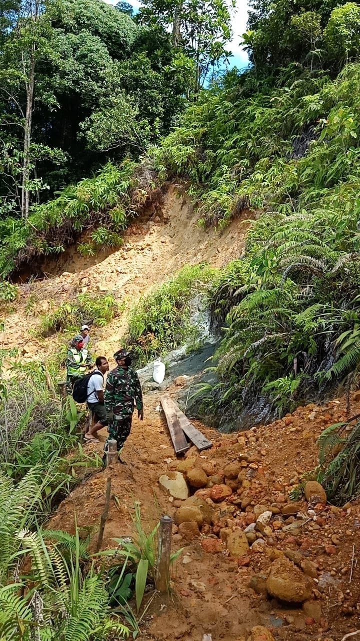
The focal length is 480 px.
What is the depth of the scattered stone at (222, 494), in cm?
481.2
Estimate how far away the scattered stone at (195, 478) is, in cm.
507.0
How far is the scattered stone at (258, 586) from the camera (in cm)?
344.1
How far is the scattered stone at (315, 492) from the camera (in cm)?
410.5
